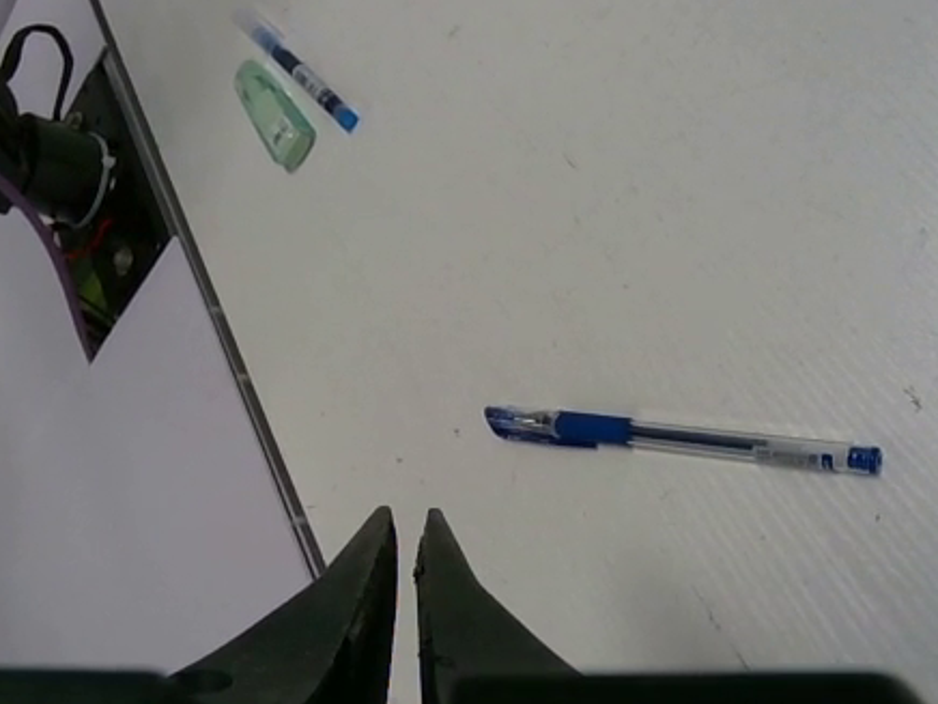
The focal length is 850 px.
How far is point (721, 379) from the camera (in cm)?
29.1
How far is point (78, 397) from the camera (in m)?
0.599
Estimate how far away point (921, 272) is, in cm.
25.3
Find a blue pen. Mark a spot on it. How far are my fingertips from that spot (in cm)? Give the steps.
Where the fingertips would meet: pixel (408, 528), depth ≈ 14.9 cm
Blue pen: pixel (513, 423), depth ≈ 34.0 cm
Forward = object depth − fingertip depth = 34.0 − 14.9 = 19.1 cm
Right of the fingertips ≈ 3.4 cm
Down from the fingertips ≈ -2.1 cm
Straight-line distance = √(forward² + right² + down²) = √(19.1² + 3.4² + (-2.1)²) = 19.5 cm
